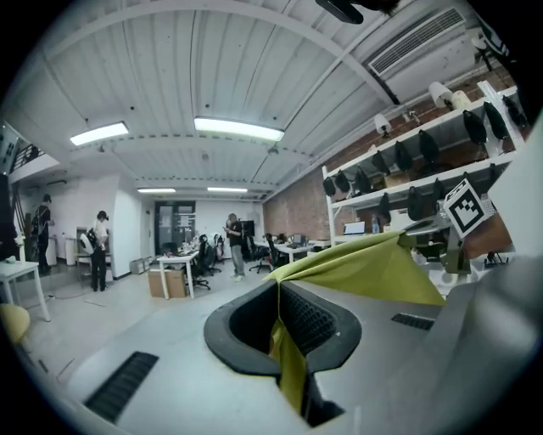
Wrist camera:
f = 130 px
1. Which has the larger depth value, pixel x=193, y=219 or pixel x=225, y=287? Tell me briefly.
Out of pixel x=193, y=219 and pixel x=225, y=287, the one further from the camera is pixel x=193, y=219.
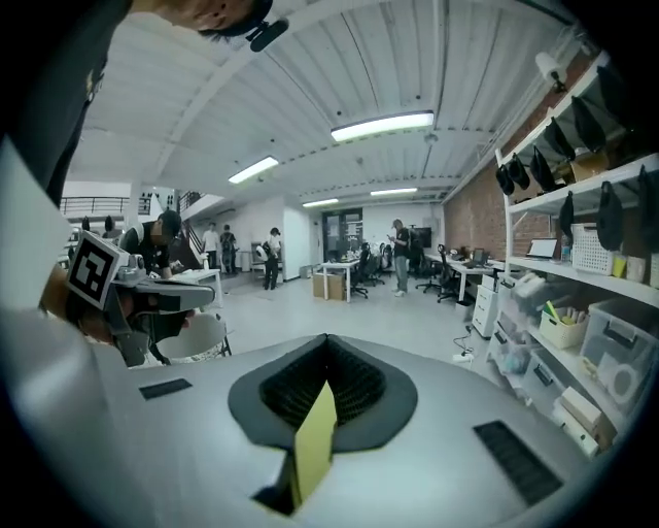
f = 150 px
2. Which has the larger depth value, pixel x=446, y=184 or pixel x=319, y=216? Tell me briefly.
Out of pixel x=446, y=184 and pixel x=319, y=216, the one further from the camera is pixel x=319, y=216.
